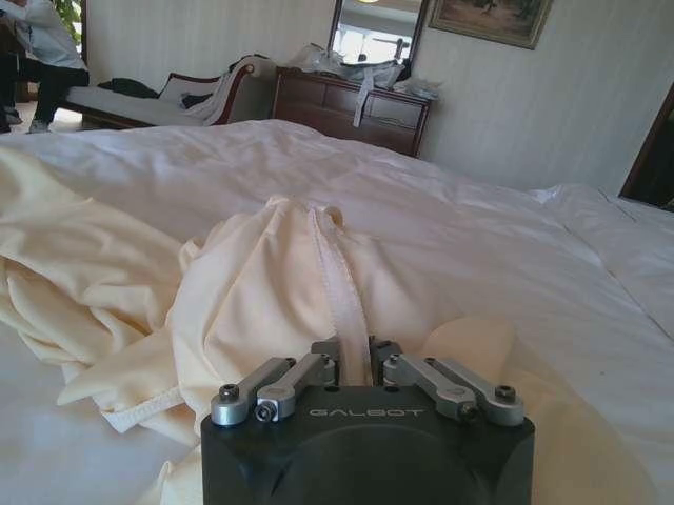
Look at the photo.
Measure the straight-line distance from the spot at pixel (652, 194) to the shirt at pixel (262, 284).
About 3591 millimetres.
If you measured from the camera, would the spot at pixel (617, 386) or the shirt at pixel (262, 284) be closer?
The shirt at pixel (262, 284) is nearer the lens.
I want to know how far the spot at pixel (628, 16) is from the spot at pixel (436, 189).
Estimated: 2905 millimetres.
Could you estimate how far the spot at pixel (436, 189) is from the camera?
The camera is 1086 millimetres from the spot at pixel (436, 189).
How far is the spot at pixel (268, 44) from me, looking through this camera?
Roughly 3502 millimetres from the viewpoint.
